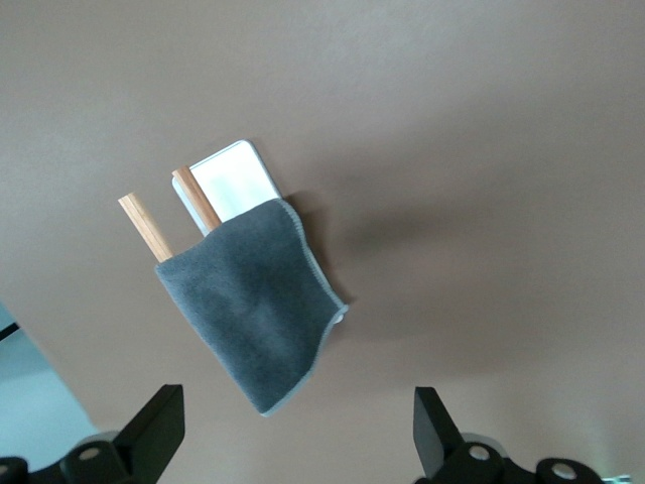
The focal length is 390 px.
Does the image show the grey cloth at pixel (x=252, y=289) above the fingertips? Yes.
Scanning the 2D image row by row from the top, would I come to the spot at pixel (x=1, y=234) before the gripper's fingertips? Yes.
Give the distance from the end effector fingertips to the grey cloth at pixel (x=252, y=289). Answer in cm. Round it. About 21 centimetres straight-line.
